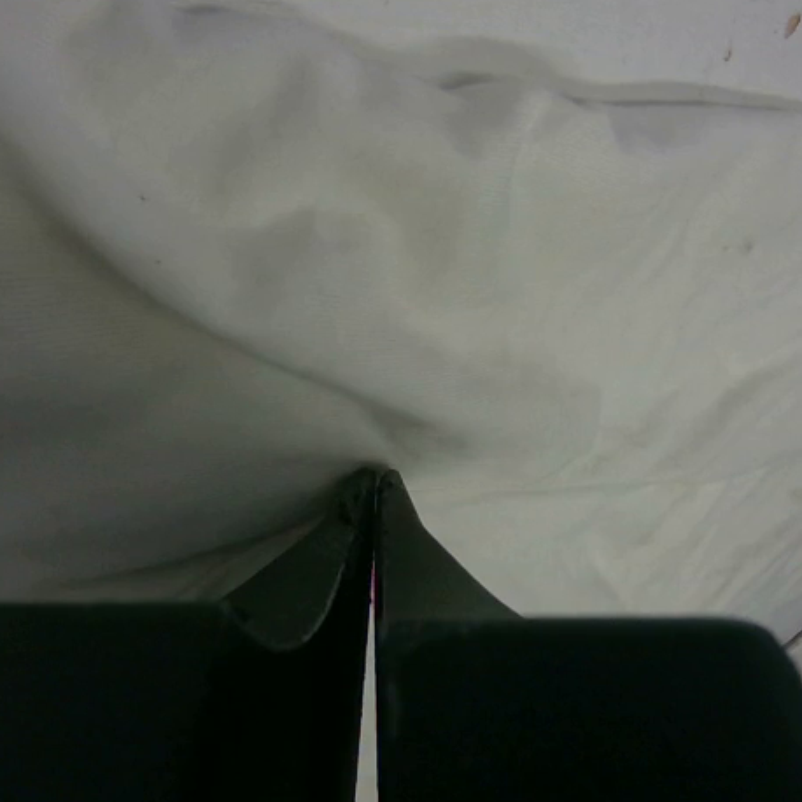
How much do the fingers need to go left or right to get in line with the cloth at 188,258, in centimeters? 2.4 to the left
